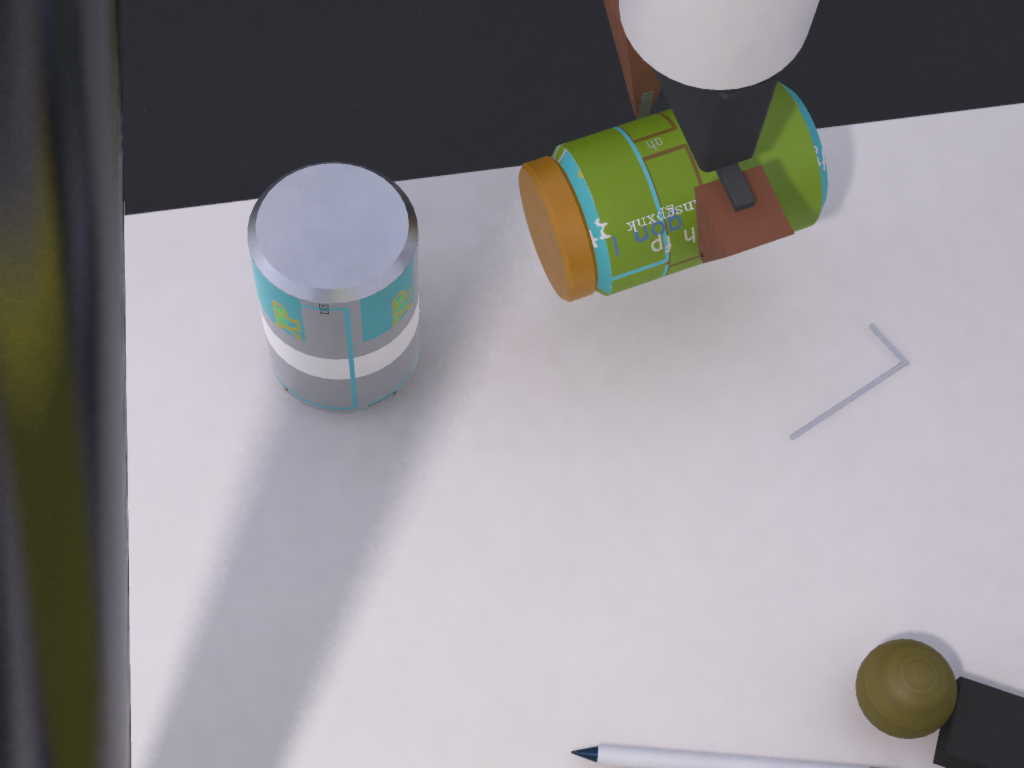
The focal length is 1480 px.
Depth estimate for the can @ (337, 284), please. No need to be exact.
625 mm.

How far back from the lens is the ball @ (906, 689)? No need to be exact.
624 mm.

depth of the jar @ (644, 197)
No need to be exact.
663 mm.

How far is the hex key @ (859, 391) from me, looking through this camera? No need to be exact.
736 mm.

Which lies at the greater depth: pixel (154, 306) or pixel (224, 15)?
Pixel (224, 15).

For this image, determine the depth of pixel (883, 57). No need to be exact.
1665 mm.

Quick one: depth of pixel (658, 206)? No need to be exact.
664 mm.

